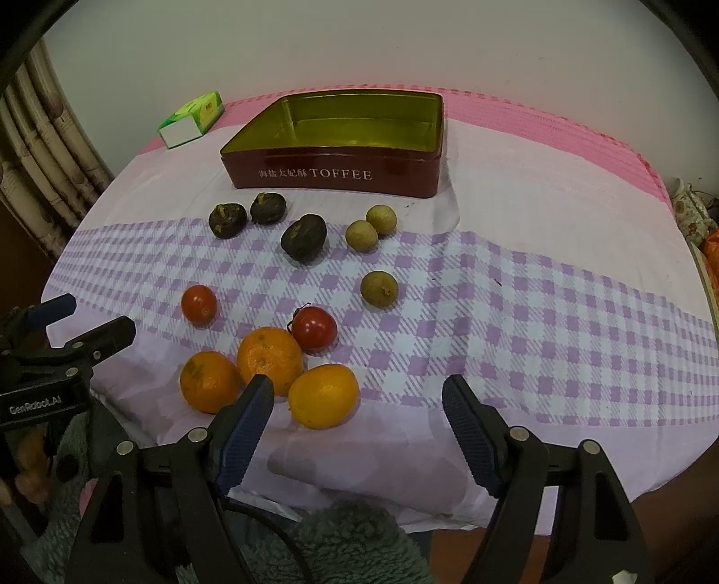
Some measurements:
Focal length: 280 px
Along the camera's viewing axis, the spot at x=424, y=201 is 239 mm out.
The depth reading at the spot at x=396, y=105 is 303 mm.
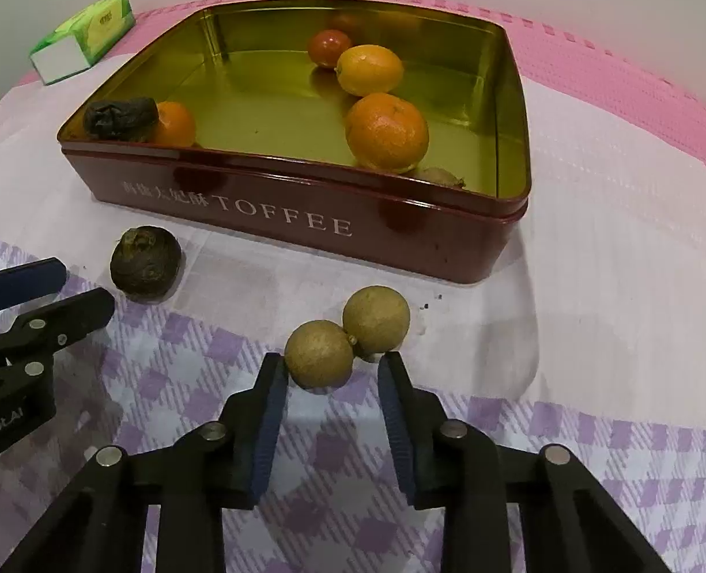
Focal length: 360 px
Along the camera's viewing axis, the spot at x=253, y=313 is 140 mm out.
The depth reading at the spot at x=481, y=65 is 203 mm.
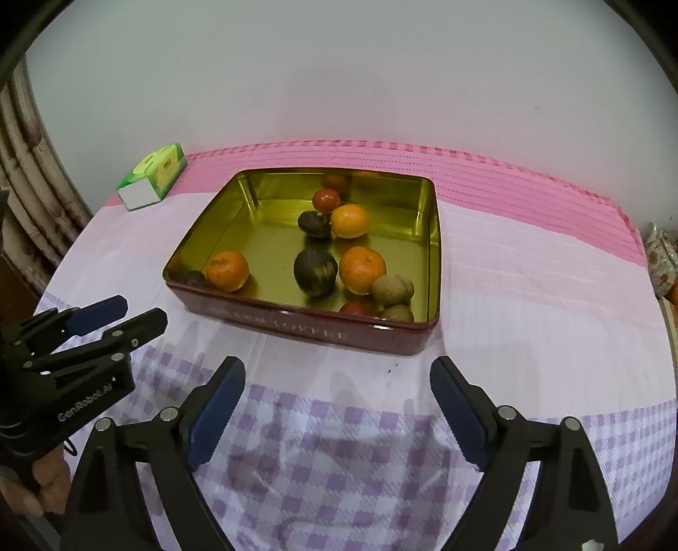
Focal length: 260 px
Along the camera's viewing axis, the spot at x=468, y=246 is 251 mm out.
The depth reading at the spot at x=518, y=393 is 162 mm.
